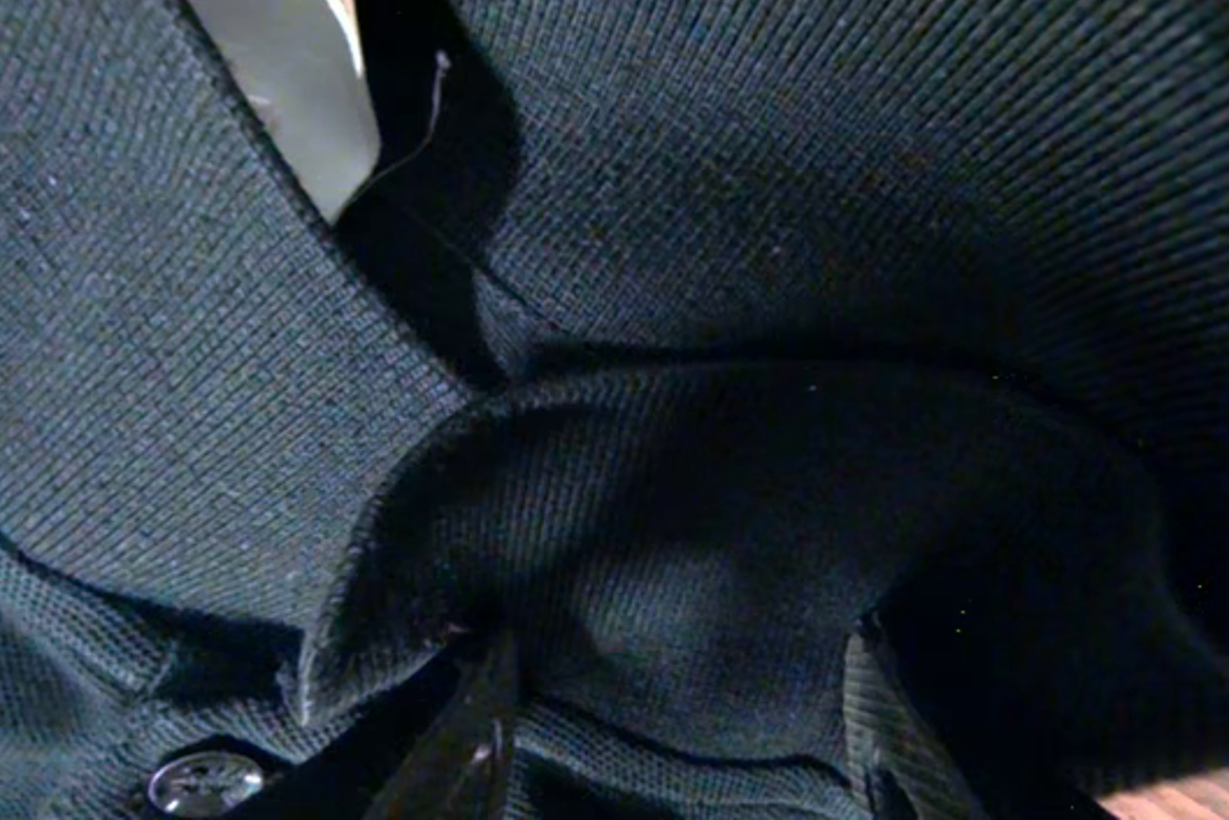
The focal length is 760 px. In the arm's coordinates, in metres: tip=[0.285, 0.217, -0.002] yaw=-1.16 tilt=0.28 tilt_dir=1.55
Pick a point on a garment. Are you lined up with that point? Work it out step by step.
Garment: at (870, 298)
Spot straight below the gripper: (692, 654)
Gap right in the picture ≈ 0.019 m
Gap up in the picture ≈ 0.048 m
Picture right, in the arm's axes = (cos(yaw), sin(yaw)) = (cos(-1.16), sin(-1.16)) = (0.399, -0.917)
Picture up, in the arm's axes = (-sin(yaw), cos(yaw)) = (0.917, 0.399)
Move = gap right × picture right + gap up × picture up = 0.019 × (0.399, -0.917) + 0.048 × (0.917, 0.399) = (0.052, 0.002) m
Goal = tip + move = (0.285, 0.217) + (0.052, 0.002) = (0.337, 0.219) m
Length of the move = √(0.052² + 0.002²) = 0.052 m
Lined up (within 0.02 m)? 0.052 ≥ 0.02, so no
